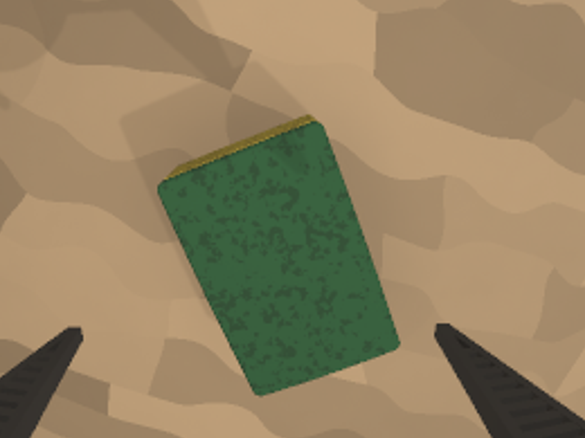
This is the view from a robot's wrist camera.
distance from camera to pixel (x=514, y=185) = 237 mm
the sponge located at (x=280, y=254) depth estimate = 199 mm
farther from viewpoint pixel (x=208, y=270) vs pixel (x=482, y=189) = pixel (x=482, y=189)
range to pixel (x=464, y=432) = 281 mm
